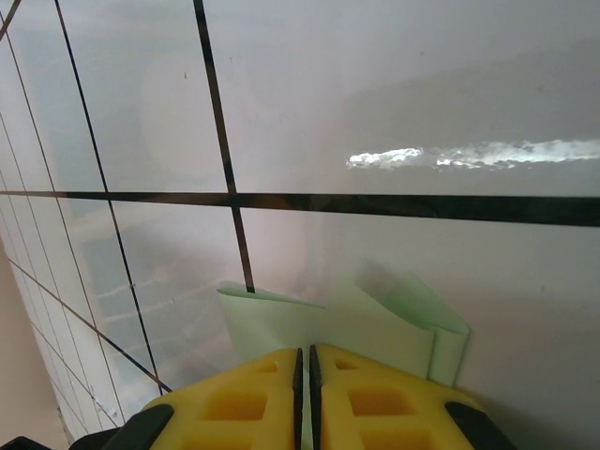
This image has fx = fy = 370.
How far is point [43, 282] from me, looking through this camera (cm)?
37.7 cm

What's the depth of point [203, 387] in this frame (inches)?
2.7 in

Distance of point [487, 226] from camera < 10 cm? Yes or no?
Yes

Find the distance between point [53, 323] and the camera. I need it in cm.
40.2 cm

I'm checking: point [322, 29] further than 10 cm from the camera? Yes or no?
No

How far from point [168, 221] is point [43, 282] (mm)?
330 mm

